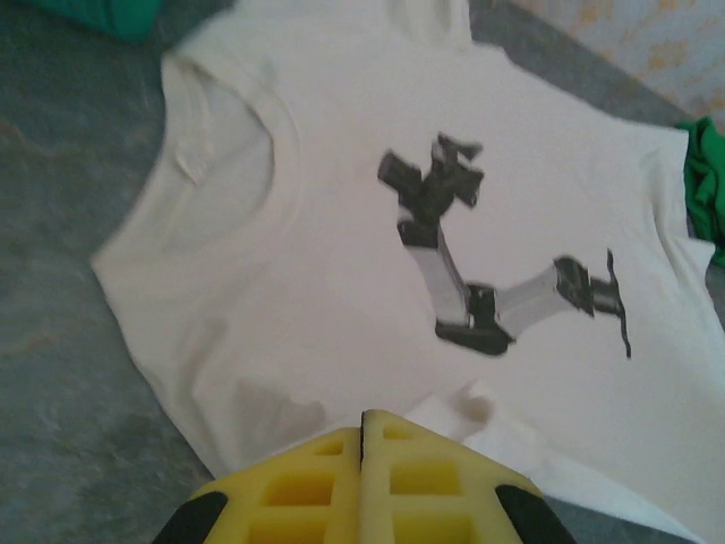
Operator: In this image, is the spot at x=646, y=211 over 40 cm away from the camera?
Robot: Yes.
